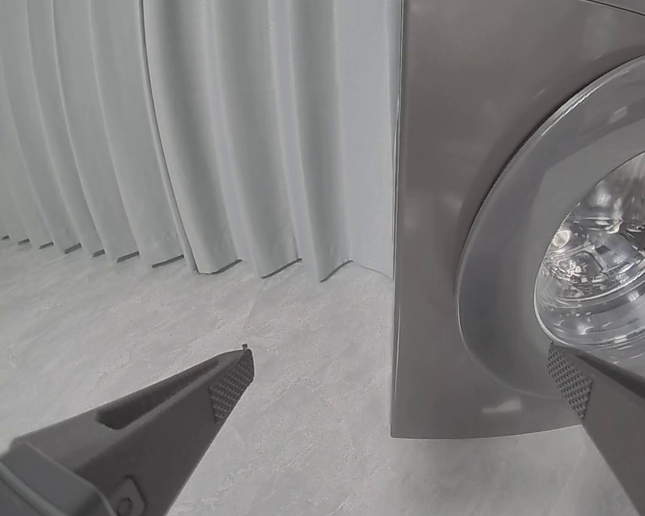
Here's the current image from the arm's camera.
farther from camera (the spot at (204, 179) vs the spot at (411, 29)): The spot at (204, 179).
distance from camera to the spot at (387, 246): 88.4 cm.
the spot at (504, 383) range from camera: 37.1 cm.
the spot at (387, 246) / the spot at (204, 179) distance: 56.6 cm.
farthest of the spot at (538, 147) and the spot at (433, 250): The spot at (433, 250).
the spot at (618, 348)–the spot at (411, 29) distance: 48.5 cm.
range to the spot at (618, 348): 31.9 cm.
